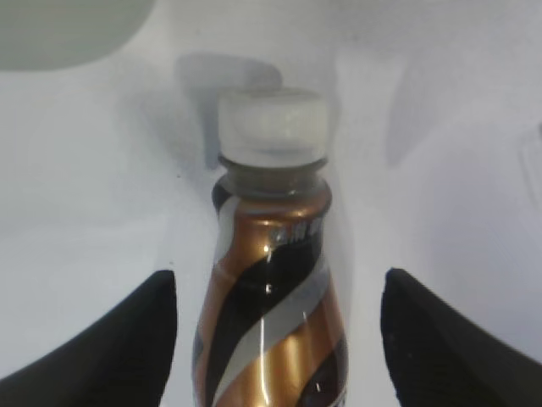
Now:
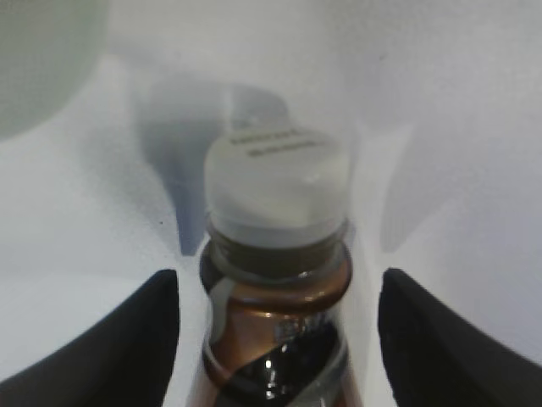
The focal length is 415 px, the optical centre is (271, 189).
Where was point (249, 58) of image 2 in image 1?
[255, 37]
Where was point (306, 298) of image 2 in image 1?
[294, 211]
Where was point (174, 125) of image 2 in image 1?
[195, 89]
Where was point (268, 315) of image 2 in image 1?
[265, 223]
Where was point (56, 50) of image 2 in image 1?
[108, 27]
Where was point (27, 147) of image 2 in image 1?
[78, 106]
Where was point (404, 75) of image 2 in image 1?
[374, 53]
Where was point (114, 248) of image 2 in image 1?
[141, 195]
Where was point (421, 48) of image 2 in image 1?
[387, 33]
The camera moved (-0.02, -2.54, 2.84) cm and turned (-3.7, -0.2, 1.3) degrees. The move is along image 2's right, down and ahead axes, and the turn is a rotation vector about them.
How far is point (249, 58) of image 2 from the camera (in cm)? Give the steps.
Same point in image 1: (255, 37)
Lens distortion: small
Without the rotation = (255, 37) rotated by (3.7, 0.2, -1.3) degrees = (252, 6)
Shift in y = 6 - 58 = -52 px
Pixels from centre = 6 - 189 = -183 px
Depth = (focal length * move down - pixels from centre * move ahead) / shift = (415 * (-2.54) - (-183) * 2.84) / (-52) = (-1054.1 - (-519.72)) / (-52) = -534.38 / (-52) = 10.3 cm
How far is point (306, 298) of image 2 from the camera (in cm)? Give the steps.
Same point in image 1: (294, 211)
Lens distortion: small
Without the rotation = (294, 211) rotated by (3.7, 0.2, -1.3) degrees = (296, 184)
Shift in y = 184 - 298 = -114 px
Pixels from centre = 184 - 189 = -5 px
Depth = (focal length * move down - pixels from centre * move ahead) / shift = (415 * (-2.54) - (-5) * 2.84) / (-114) = (-1054.1 - (-14.2)) / (-114) = -1039.9 / (-114) = 9.1 cm
